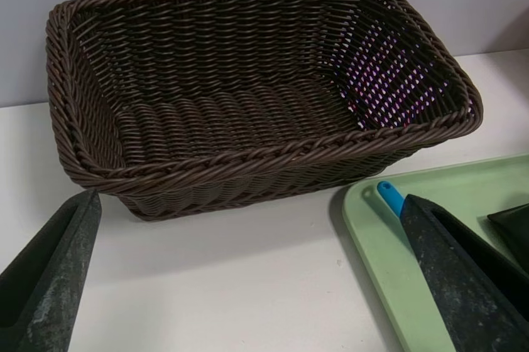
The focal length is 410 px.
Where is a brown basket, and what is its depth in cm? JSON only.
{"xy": [257, 95], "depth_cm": 41.2}
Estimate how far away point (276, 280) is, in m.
0.31
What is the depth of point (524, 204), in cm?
34.9
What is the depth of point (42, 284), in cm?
8.2
